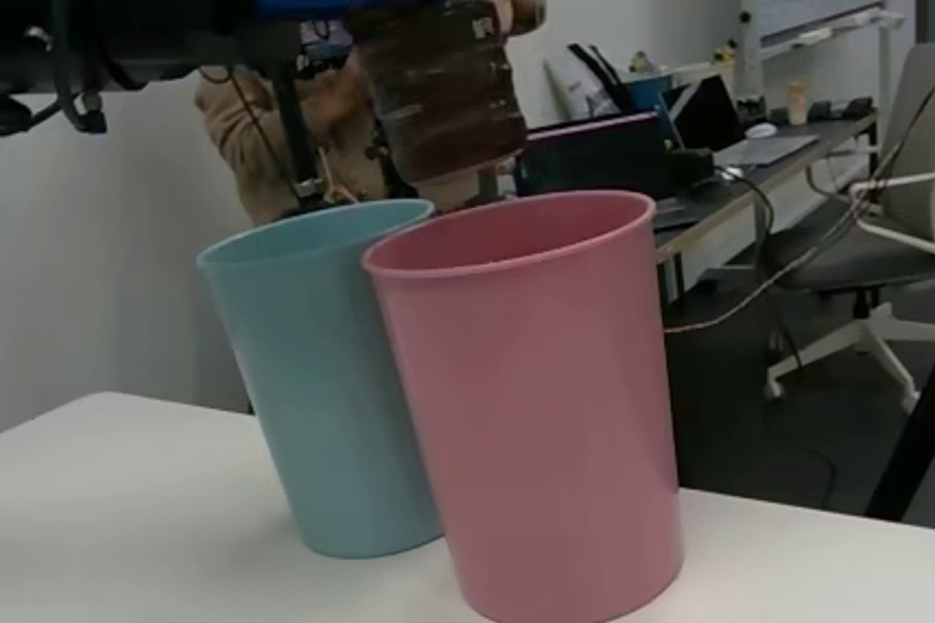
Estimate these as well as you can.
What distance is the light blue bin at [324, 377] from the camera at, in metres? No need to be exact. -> 0.53
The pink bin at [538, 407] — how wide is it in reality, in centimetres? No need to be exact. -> 14
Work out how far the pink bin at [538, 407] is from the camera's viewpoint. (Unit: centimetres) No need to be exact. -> 43
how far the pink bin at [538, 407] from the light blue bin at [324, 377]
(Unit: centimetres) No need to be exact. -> 17
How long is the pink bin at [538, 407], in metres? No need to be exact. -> 0.26
